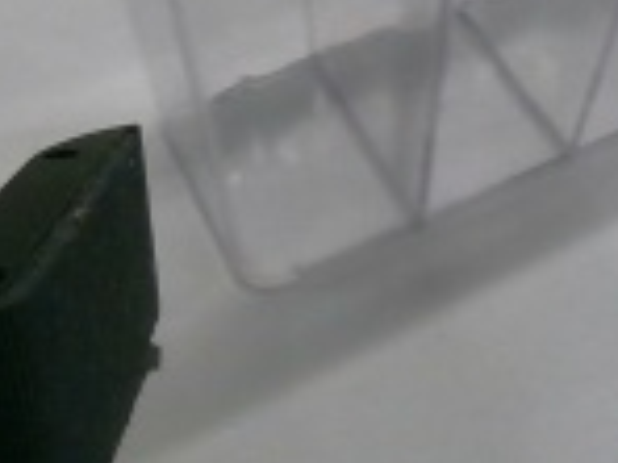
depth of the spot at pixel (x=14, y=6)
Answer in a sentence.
The spot at pixel (x=14, y=6) has a depth from the camera of 0.251 metres.
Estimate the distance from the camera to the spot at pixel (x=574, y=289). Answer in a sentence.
The camera is separated from the spot at pixel (x=574, y=289) by 0.198 metres.
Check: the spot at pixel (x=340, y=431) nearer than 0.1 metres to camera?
No
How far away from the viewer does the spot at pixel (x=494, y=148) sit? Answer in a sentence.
The camera sees the spot at pixel (x=494, y=148) at a depth of 0.198 metres.
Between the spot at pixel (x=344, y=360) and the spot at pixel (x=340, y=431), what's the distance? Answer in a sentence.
The distance separating the spot at pixel (x=344, y=360) and the spot at pixel (x=340, y=431) is roughly 0.016 metres.
